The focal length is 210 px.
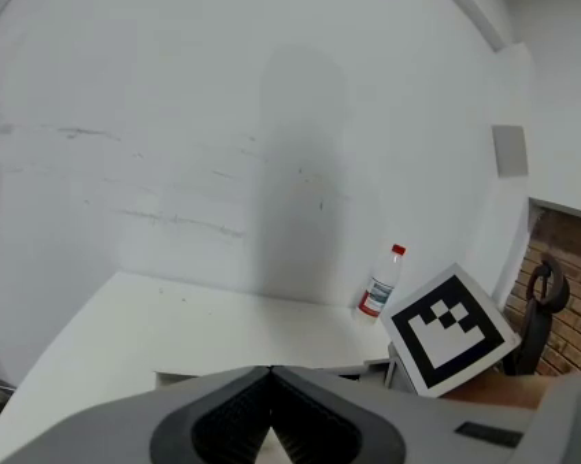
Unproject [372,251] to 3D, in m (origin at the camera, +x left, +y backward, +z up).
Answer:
(-0.241, -0.596, -0.053)

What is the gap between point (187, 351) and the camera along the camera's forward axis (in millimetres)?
255

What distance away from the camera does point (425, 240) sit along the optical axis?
667mm

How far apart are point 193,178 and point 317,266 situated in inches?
14.60

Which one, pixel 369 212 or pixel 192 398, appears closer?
pixel 192 398

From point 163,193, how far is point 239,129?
21.3 centimetres

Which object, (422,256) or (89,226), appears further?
(422,256)

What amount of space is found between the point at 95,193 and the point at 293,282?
0.53 m

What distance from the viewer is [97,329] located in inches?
8.41

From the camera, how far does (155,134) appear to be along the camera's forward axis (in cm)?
36.8

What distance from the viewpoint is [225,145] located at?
0.42m

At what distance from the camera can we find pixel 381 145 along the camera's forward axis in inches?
21.22

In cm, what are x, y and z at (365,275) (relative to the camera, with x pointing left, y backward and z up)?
(-22.8, -60.6, -13.0)

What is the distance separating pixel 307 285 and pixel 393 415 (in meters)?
0.51

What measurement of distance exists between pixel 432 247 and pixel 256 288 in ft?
2.09

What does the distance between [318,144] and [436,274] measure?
0.68 m

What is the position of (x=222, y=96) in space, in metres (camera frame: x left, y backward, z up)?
(0.138, -0.396, 0.295)

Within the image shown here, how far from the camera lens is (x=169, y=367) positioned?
215 mm

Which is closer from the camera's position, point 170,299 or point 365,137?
point 170,299

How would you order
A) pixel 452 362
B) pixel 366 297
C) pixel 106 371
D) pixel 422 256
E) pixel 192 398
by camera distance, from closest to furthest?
pixel 192 398
pixel 452 362
pixel 106 371
pixel 366 297
pixel 422 256

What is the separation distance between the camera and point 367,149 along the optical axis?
528 millimetres

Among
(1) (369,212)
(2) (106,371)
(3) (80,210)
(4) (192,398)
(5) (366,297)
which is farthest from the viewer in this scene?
(1) (369,212)

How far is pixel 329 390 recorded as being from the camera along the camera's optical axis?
0.07 m
